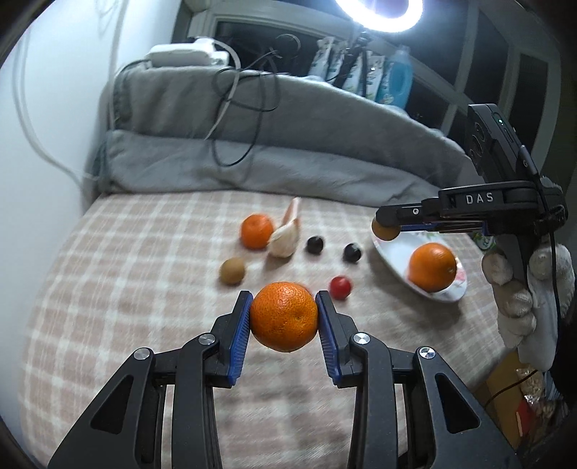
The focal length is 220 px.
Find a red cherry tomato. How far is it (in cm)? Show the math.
Location: (340, 287)
Edges: (340, 275), (340, 301)
Size in the image = 301 - 275 = 26 px
Physical size ≈ 2.7 cm
Depth = focal length * physical size / size in the image = 220 * 2.7 / 26 = 22.8 cm
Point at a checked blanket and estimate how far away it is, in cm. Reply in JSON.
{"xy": [126, 288], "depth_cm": 17.4}
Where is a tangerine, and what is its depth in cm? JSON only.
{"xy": [283, 315], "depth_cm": 9.6}
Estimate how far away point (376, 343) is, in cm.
7.3
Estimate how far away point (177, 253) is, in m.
0.226
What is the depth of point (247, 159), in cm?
33.4
